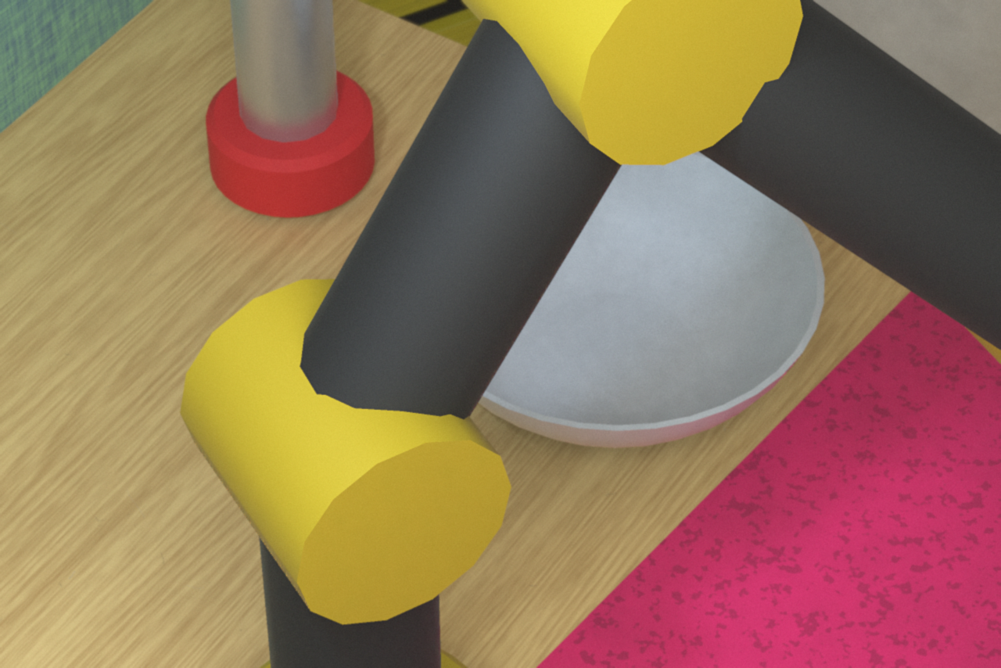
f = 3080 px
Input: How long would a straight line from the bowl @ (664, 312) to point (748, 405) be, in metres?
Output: 0.10 meters
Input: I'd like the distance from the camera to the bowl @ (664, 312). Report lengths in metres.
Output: 1.34 meters
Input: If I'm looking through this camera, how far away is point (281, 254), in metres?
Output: 1.37 meters
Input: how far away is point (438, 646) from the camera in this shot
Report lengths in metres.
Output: 1.10 meters
